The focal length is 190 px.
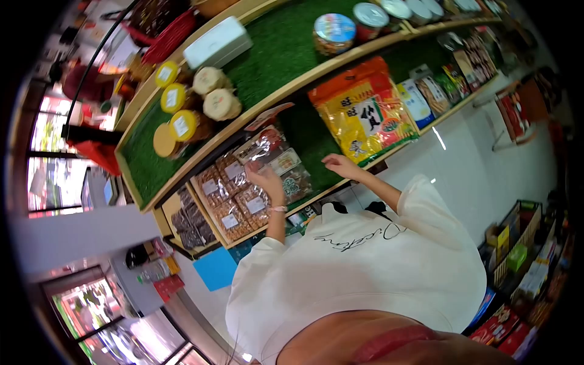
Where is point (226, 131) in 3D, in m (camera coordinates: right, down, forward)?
(-0.191, -0.142, 0.473)

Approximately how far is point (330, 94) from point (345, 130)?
0.167 metres

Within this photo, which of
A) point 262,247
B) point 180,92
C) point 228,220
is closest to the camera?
point 180,92

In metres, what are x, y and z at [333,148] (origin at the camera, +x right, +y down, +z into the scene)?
(0.172, -0.161, 0.836)

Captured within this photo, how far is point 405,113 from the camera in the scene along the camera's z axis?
0.705m

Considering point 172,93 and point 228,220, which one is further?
point 228,220

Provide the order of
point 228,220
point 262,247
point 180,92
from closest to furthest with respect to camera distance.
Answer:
point 180,92
point 262,247
point 228,220

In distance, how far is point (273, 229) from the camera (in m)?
0.516

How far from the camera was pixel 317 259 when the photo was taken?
273 mm

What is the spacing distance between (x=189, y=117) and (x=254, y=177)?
0.845ft

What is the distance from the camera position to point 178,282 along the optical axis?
1.754 m

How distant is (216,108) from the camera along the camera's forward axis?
1.178 ft

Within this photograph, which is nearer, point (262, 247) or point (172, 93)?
point (172, 93)

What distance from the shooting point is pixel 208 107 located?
358mm

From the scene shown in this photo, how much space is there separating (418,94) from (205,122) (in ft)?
3.198

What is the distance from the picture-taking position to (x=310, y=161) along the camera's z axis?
33.43 inches

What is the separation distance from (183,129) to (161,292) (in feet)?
7.971

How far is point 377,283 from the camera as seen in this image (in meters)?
0.184

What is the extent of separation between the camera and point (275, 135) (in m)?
0.762

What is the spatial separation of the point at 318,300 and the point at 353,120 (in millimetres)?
720

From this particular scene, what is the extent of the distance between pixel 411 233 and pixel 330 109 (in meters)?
0.646

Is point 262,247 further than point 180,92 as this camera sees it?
Yes

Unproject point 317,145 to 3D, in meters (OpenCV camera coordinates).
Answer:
(0.093, -0.172, 0.829)
